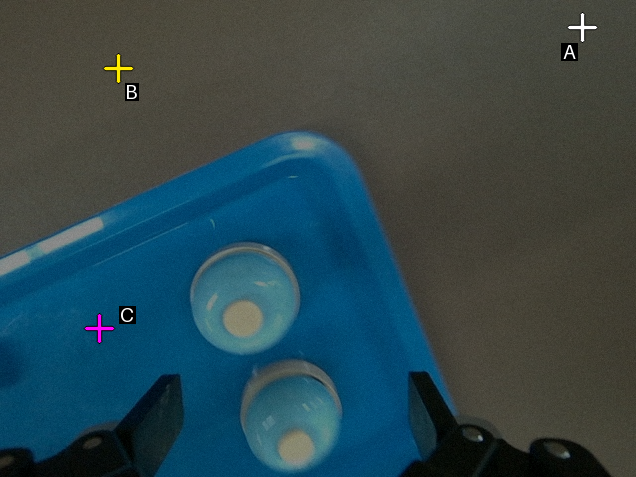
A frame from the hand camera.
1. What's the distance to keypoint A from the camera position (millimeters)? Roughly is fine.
244 mm.
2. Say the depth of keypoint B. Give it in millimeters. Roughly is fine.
208 mm.
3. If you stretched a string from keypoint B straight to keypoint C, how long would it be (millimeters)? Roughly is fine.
151 mm.
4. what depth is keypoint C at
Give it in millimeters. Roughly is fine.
230 mm.
